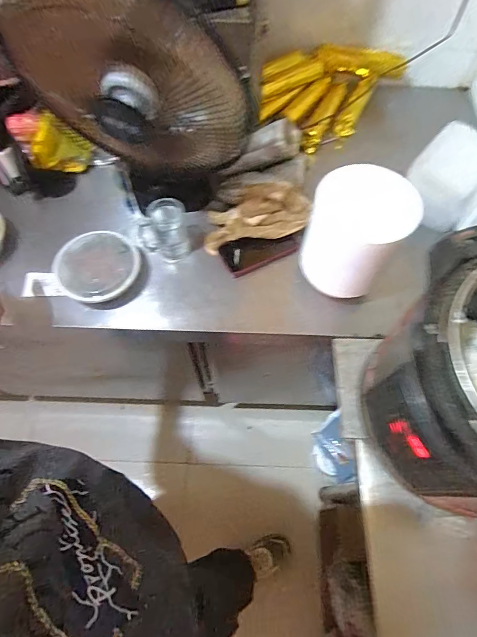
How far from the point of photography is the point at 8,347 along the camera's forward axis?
0.826 meters

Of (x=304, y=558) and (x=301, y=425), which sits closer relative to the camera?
(x=304, y=558)

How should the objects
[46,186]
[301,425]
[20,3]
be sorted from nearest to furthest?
1. [20,3]
2. [46,186]
3. [301,425]

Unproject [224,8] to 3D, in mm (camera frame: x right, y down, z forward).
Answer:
(-25, -548, 664)

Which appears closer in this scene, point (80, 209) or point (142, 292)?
point (142, 292)

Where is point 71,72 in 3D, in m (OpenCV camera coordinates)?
(-0.333, -0.490, 0.751)

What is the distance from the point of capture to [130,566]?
318 mm

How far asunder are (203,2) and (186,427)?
1.200 m

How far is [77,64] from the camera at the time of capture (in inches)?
28.93

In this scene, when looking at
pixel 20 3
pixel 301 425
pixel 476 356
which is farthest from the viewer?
pixel 301 425

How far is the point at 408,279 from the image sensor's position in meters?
0.732

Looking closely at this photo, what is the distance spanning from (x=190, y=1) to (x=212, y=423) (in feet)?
3.898

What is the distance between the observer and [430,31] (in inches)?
34.13

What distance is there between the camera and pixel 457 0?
31.83 inches

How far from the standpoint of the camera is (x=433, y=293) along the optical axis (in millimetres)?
483

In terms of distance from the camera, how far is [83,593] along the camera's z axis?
10.58 inches

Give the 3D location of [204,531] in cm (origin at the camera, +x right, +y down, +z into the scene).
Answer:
(-11.1, 69.9, 123.2)

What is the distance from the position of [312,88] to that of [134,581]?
1033 mm

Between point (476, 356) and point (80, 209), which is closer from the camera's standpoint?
point (476, 356)

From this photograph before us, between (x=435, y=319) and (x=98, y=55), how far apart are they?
29.59 inches

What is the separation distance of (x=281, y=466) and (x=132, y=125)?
1.144 m

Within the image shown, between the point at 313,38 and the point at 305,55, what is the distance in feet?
0.163

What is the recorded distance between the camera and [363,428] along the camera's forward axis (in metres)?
0.658
